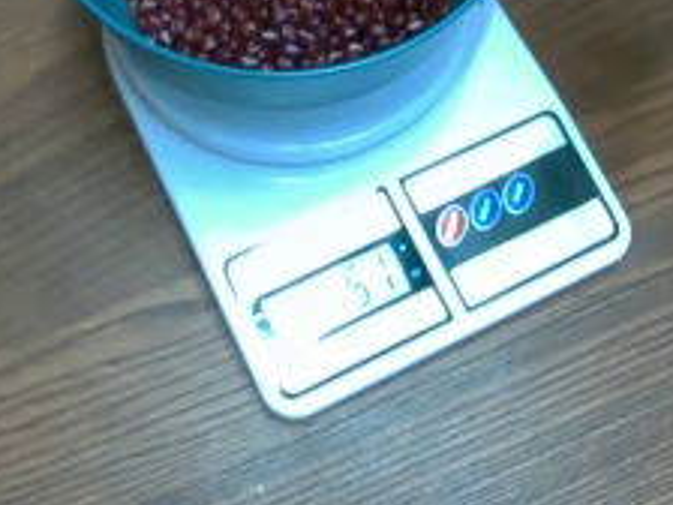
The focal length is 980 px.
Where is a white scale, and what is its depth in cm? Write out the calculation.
Position in the image: (395, 214)
Opposite edges: (186, 234), (543, 69)
Span in pixels = sqrt((543 - 186)**2 + (234 - 69)**2) = 393 px
True span ~ 15.3 cm
Distance from the camera = focal length * true span / span in pixels = 980 * 15.3 / 393 = 38.2 cm
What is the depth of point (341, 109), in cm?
34.7
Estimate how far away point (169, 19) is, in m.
0.364
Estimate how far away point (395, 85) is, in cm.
35.0
